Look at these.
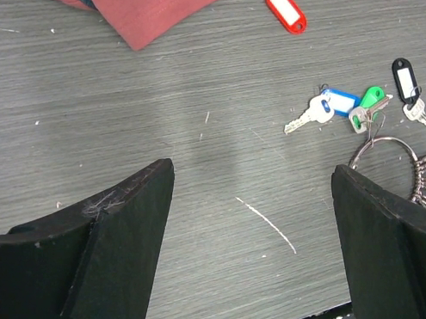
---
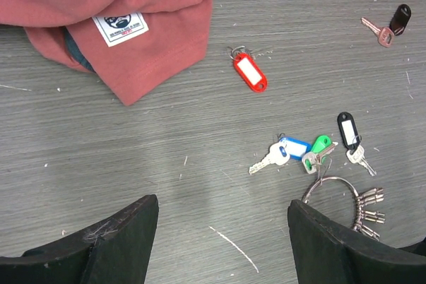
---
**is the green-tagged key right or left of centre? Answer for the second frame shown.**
Right

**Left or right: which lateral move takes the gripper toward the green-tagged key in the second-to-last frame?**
Right

